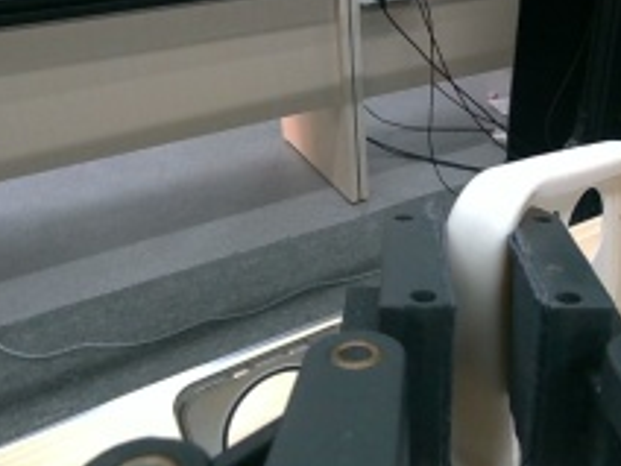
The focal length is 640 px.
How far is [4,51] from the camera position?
1422 millimetres

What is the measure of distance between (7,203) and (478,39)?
1.555m

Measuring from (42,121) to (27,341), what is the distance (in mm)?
506

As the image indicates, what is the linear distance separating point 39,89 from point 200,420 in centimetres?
141.4

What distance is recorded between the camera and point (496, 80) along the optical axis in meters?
2.039

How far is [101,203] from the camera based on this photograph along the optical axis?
2113mm

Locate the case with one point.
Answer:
[616,168]

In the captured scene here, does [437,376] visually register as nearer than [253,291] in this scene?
Yes

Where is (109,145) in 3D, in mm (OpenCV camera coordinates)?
(-471, -212, 1607)

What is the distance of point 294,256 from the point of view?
1755 millimetres

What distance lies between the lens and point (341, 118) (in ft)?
6.019

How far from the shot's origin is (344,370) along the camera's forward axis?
6.8 cm

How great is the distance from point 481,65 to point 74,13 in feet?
3.998

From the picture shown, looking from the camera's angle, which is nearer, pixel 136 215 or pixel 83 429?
pixel 83 429

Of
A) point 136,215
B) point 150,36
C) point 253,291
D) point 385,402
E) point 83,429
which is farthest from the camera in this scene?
point 136,215

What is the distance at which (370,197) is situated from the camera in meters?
1.969

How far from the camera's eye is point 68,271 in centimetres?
180.7

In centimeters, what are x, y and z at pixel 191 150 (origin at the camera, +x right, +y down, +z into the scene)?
(-41.4, -29.7, 237.0)
